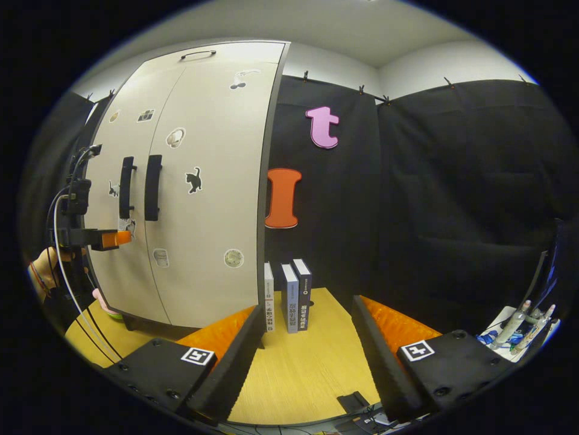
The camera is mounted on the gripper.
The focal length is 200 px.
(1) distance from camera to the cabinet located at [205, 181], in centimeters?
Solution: 24.6 centimetres
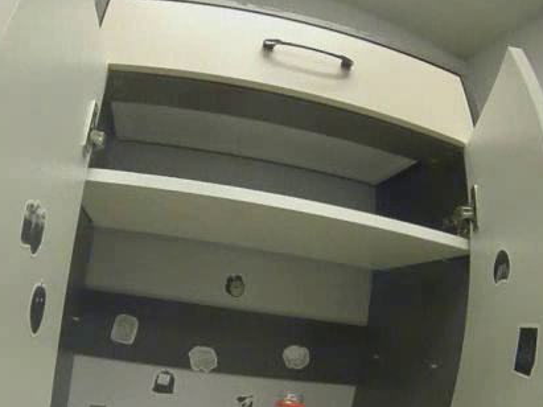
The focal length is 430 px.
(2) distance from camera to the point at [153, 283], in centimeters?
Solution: 67.2 centimetres
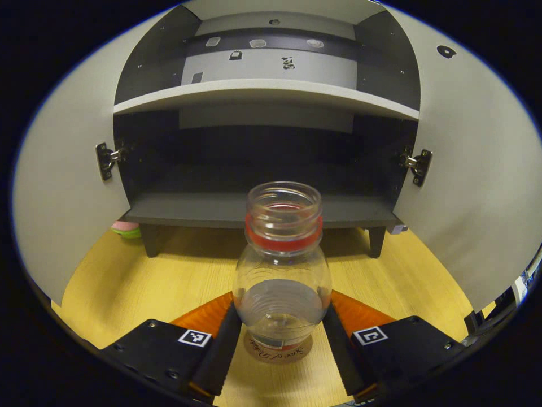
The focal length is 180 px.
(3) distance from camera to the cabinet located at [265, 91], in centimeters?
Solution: 18.2 centimetres
